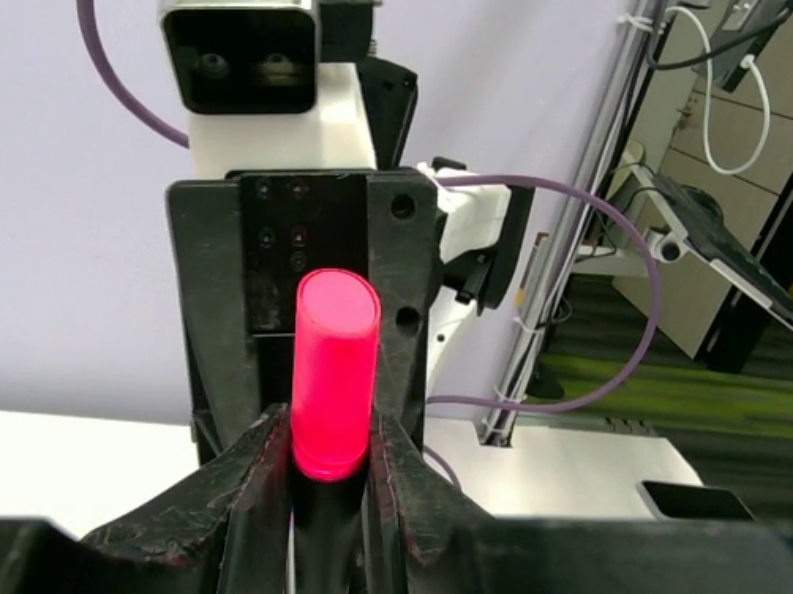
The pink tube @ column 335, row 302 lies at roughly 12cm from the camera.
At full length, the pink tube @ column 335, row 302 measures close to 4cm.
